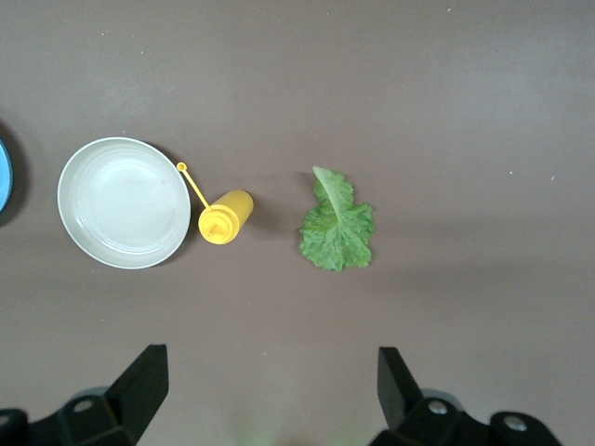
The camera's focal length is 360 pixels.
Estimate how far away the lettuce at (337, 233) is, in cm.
56.2
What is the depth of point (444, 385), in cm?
61.6
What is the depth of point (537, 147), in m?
0.529
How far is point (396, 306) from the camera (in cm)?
58.5
